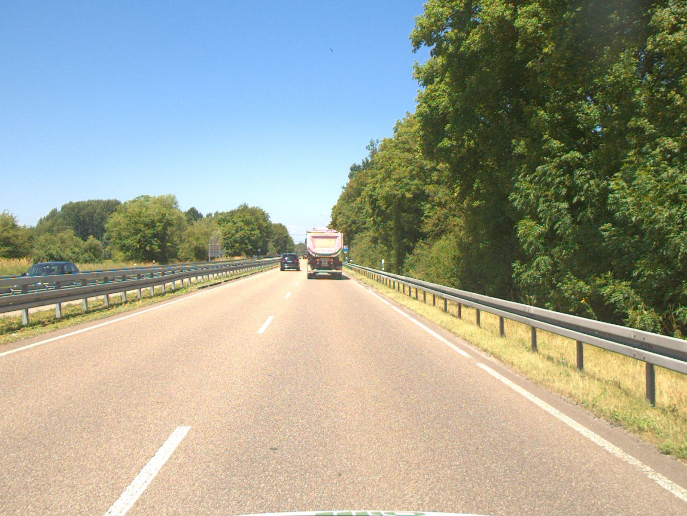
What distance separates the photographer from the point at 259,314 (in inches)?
736

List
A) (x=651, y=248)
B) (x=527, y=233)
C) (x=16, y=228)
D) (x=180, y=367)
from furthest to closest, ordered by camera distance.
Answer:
1. (x=16, y=228)
2. (x=527, y=233)
3. (x=651, y=248)
4. (x=180, y=367)

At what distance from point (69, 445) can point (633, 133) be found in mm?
12948

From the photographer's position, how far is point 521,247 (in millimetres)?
20016

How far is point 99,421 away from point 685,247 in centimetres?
968

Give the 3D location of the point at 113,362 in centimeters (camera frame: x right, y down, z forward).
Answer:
(-335, 145, 1005)

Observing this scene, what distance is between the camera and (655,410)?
6900 mm

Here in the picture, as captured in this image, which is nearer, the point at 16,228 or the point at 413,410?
the point at 413,410

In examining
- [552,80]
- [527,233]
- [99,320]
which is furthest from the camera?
[527,233]

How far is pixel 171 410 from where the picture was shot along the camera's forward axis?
23.0ft

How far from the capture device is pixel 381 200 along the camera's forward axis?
181ft

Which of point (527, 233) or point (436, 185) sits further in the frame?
point (436, 185)

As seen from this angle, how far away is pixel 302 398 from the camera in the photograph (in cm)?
758

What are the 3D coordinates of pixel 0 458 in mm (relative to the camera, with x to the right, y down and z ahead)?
(-2643, 1469, 5317)

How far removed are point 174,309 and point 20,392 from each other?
12.2 m

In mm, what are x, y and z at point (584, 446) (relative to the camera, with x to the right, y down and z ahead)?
(2022, 1503, 5858)

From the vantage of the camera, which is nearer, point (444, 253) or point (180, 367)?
point (180, 367)

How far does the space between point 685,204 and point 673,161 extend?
935 mm

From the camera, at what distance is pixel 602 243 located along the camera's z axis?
47.7 ft

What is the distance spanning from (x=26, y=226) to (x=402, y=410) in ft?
202

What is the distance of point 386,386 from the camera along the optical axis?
8.42 m

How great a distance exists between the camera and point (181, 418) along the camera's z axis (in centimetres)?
660

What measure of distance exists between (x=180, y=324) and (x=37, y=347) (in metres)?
4.29
